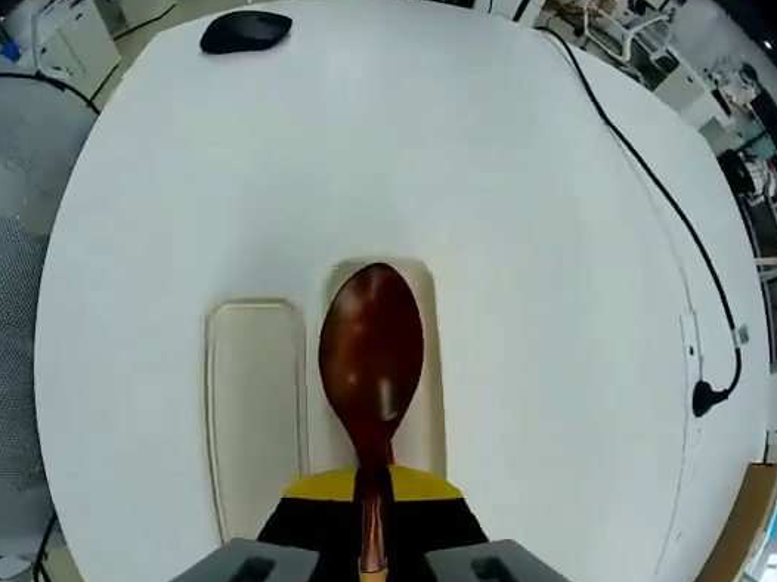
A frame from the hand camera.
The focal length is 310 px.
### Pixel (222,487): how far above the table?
About 0.0 inches

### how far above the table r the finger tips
About 1.0 inches

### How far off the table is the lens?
About 6.3 inches

